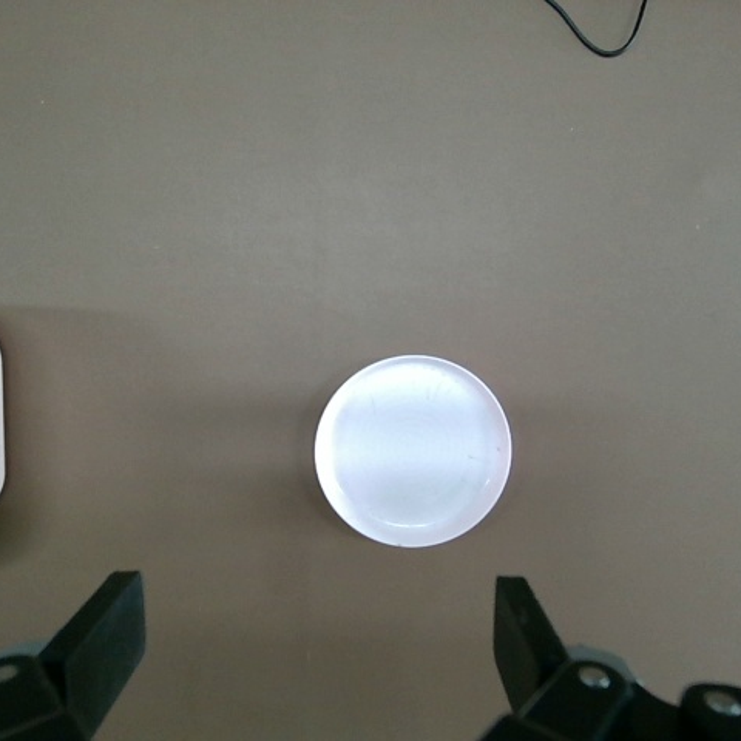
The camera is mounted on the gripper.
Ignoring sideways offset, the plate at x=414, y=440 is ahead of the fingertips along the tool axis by 409 millimeters.
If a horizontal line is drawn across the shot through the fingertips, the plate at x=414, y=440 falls above it.
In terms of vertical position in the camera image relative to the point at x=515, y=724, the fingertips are further up.
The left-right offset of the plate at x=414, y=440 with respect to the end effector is 62 millimeters right.
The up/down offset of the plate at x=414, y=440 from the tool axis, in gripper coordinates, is 53 millimeters down.
